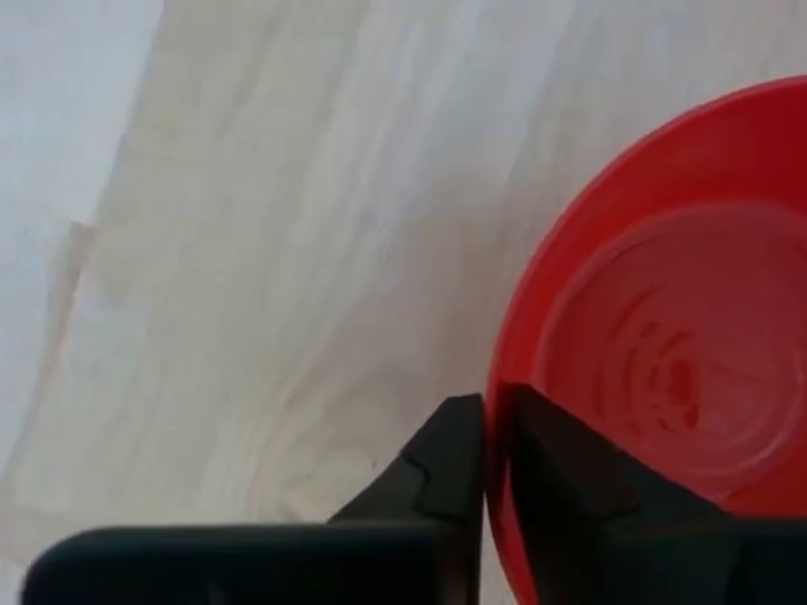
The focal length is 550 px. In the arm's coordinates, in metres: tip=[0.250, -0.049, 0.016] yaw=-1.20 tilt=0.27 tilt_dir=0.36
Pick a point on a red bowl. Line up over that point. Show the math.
Red bowl: pixel (737, 325)
Where the gripper would land: (476, 374)
Gap right in the image ~ 0.061 m
Gap up in the image ~ 0.013 m
Image right, in the arm's axes = (cos(yaw), sin(yaw)) = (cos(-1.20), sin(-1.20)) = (0.362, -0.932)
Image up, in the arm's axes = (-sin(yaw), cos(yaw)) = (0.932, 0.362)
Move = gap right * image right + gap up * image up = 0.061 * (0.362, -0.932) + 0.013 * (0.932, 0.362) = (0.034, -0.052) m
New position = tip + move = (0.250, -0.049) + (0.034, -0.052) = (0.284, -0.101) m
Distance to move = sqrt(0.034**2 + (-0.052)**2) = 0.062 m
Already lined up (within 0.02 m)? 0.062 >= 0.02, so no
